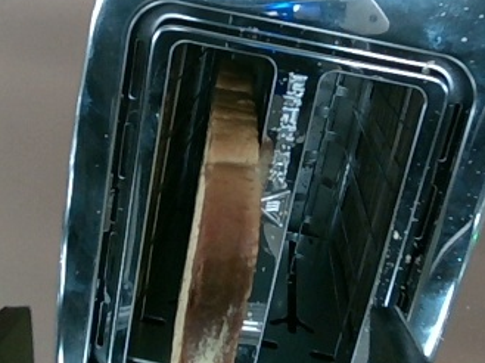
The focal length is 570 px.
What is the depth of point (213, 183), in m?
0.175
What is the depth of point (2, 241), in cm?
43.2
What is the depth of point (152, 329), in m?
0.245
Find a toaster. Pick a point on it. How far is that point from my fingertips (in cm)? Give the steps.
Where the fingertips would meet: at (203, 318), depth: about 16.4 cm
Toaster: at (370, 18), depth: about 18.6 cm
Ahead = object depth - fingertip depth = 18.6 - 16.4 = 2.2 cm
Right of the fingertips: about 5.3 cm
Down from the fingertips: about -8.9 cm
Straight-line distance = sqrt(ahead^2 + right^2 + down^2) = sqrt(2.2^2 + 5.3^2 + (-8.9)^2) = 10.6 cm
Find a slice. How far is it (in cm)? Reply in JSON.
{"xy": [226, 222], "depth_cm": 17.0}
